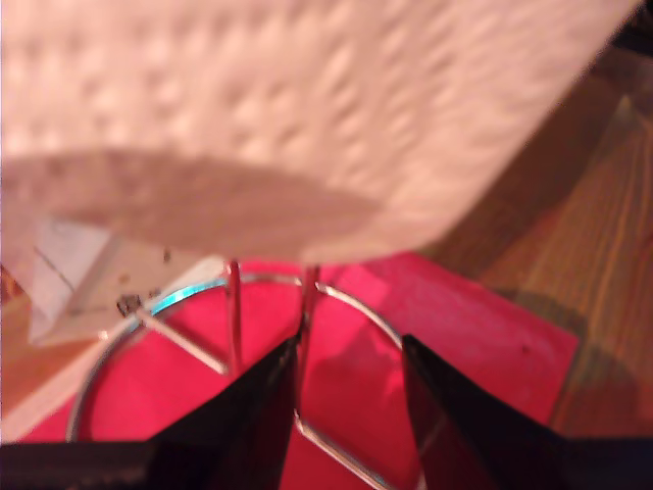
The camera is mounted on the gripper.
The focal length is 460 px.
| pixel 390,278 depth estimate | 23.4 cm |
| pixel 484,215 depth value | 27.8 cm |
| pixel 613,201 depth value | 30.0 cm |
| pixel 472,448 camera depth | 8.0 cm |
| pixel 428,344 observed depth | 20.7 cm |
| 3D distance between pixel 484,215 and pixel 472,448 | 21.7 cm |
